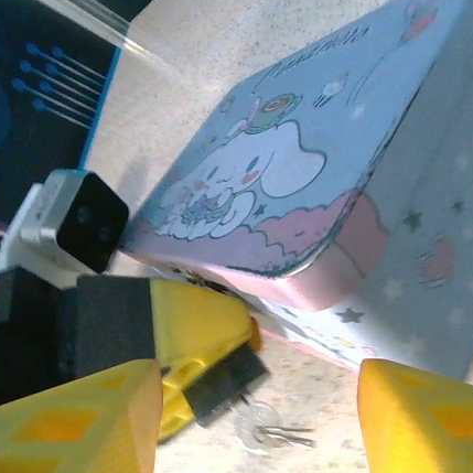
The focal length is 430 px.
In the wrist camera image, what side-to-side and up-down translation aligns the tool tip with the pale cartoon-printed tin at pixel (x=353, y=192) (cm)? Use a full sentence.
Before approaching the pale cartoon-printed tin at pixel (x=353, y=192), the arm must first move 2.3 centimetres right and 3.3 centimetres up.
After a 1 centimetre push forward along its pointing axis, is the end effector still shy of the pale cartoon-printed tin at pixel (x=353, y=192)? Reply YES or NO.
YES
